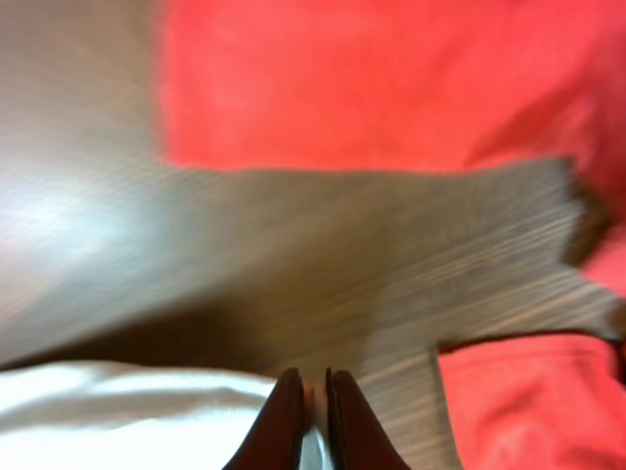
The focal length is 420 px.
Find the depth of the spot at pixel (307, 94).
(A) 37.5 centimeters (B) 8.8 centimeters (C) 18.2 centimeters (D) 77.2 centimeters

(C)

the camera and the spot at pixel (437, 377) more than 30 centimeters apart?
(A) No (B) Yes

(A)

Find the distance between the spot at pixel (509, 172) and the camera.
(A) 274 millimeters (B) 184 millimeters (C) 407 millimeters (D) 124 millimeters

(B)

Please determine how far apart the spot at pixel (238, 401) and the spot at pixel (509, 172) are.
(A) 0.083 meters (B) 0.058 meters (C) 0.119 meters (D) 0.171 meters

(D)

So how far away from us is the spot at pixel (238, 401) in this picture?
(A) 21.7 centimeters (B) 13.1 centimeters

(A)

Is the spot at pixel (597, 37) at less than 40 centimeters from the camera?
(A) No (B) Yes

(B)

